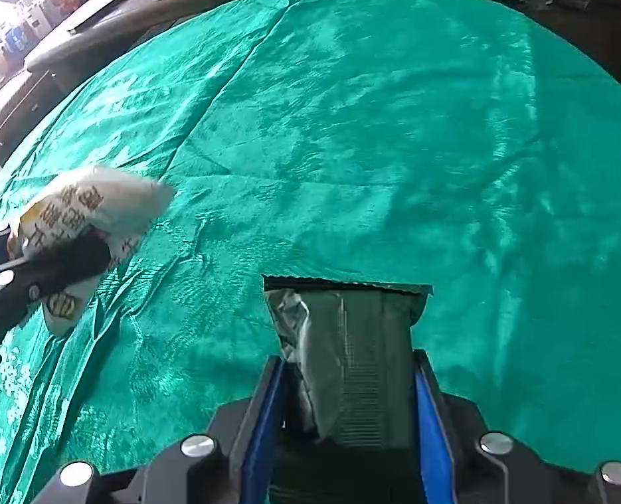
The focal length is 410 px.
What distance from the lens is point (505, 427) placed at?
0.141 metres

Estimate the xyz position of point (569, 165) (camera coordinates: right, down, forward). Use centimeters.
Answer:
(15.1, -5.3, 20.2)

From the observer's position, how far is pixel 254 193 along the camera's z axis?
247mm

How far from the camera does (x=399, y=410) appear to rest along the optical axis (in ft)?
0.321

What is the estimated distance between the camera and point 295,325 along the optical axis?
0.118 meters

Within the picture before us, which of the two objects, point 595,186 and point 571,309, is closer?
point 571,309

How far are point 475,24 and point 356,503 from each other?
0.373 metres

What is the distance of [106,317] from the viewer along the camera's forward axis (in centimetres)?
22.2

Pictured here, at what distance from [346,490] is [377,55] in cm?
31.0

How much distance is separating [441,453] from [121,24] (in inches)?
27.13

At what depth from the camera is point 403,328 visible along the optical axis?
111 mm

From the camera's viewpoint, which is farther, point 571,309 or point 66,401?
point 66,401

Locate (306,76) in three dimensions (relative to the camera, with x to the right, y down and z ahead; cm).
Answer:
(-0.5, -14.1, 30.8)

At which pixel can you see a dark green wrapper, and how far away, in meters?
(356,350), 0.108 meters

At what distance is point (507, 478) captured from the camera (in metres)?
0.059

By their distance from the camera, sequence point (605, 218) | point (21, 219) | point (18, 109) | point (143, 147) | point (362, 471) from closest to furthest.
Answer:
point (362, 471) < point (21, 219) < point (605, 218) < point (143, 147) < point (18, 109)

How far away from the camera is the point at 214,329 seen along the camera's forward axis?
0.659ft

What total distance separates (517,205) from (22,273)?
23.6 centimetres
